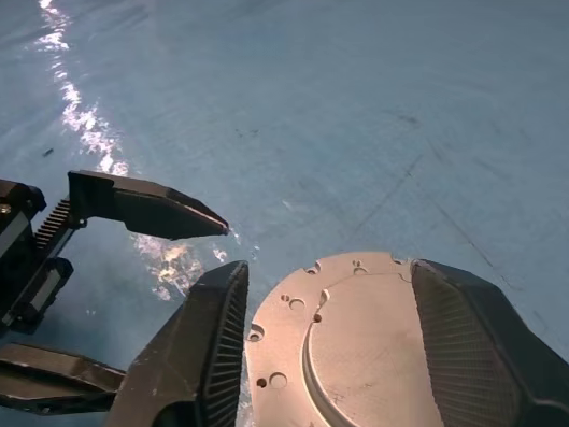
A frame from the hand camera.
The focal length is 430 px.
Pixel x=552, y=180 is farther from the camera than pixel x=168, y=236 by 6.7 centimetres.
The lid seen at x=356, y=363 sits 11.7 centimetres from the camera.
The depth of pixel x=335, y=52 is 39.2 centimetres.
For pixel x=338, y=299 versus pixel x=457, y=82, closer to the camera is pixel x=338, y=299.
